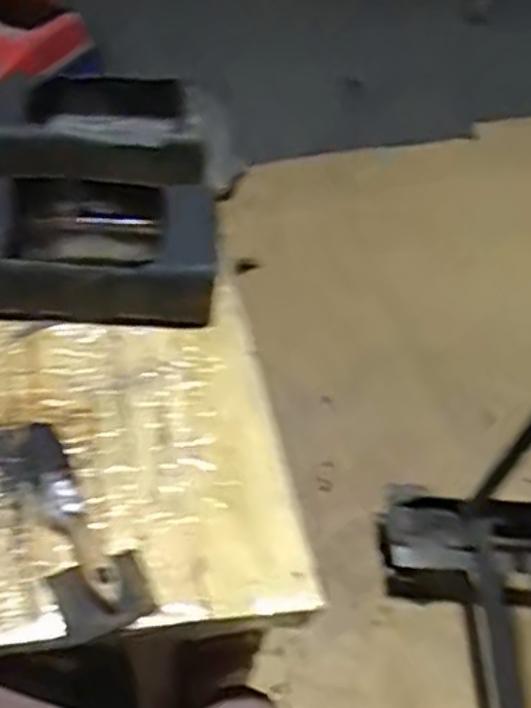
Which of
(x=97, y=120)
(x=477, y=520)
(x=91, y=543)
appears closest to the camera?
(x=91, y=543)

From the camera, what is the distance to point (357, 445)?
120.0cm

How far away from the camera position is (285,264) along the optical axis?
1396 mm

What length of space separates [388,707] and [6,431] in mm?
650

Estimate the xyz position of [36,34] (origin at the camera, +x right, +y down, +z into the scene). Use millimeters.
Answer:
(-284, -395, 979)

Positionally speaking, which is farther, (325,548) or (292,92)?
(292,92)

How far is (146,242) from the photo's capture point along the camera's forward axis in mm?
662

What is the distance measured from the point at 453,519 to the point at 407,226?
61.2cm

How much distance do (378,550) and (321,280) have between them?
495 millimetres

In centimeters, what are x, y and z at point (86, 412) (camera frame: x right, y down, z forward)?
(-12.9, 4.2, 56.2)

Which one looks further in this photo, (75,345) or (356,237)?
(356,237)

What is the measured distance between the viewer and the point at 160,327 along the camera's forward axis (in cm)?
61.2

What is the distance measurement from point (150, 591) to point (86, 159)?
1.167 ft

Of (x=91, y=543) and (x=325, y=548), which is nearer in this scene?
(x=91, y=543)

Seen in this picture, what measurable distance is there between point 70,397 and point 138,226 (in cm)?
17.0

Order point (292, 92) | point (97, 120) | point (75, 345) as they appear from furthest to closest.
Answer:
point (292, 92)
point (97, 120)
point (75, 345)

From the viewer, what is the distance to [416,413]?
1.229 meters

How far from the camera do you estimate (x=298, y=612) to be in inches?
19.45

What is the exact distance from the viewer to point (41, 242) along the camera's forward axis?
663mm

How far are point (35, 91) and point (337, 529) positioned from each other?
69.4 cm

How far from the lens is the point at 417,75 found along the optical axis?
2055 millimetres

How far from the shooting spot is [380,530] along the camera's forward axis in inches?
42.65

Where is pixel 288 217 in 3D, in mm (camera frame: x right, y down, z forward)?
(36, -239, 1442)
